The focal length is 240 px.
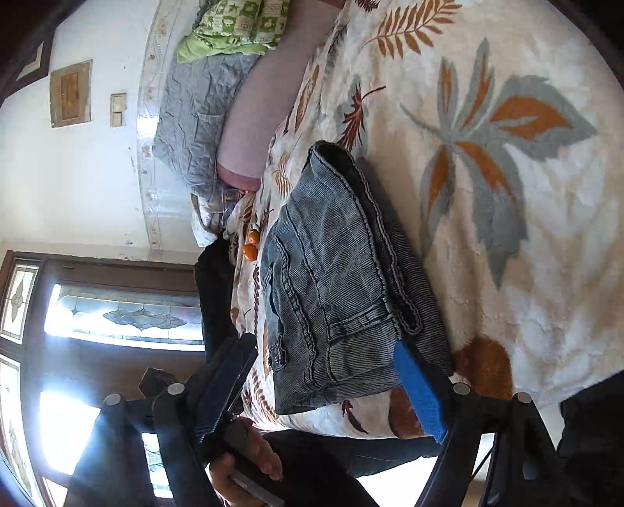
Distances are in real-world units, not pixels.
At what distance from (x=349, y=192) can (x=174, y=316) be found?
1.461 metres

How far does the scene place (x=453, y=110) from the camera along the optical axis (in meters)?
0.114

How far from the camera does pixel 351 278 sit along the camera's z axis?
0.556ft

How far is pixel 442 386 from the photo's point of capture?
72mm

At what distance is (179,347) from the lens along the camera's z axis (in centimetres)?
120.1

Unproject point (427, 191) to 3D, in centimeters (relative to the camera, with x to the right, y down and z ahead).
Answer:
(7.4, -5.5, 14.0)

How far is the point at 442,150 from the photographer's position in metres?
0.127

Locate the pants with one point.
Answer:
(332,285)

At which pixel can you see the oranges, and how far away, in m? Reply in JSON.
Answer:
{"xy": [250, 246], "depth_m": 0.640}

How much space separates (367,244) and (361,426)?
17.6 cm

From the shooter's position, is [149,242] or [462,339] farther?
[149,242]

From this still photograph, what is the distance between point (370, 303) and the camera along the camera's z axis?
149mm

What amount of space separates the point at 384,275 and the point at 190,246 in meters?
1.616

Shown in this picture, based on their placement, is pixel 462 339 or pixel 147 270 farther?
pixel 147 270

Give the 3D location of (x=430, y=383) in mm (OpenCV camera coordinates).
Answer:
(41, 40, 74)

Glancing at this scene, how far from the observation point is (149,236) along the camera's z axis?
1277 millimetres

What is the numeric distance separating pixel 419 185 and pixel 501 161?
64mm

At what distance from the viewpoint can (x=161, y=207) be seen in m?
1.115

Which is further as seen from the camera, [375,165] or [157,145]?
[157,145]
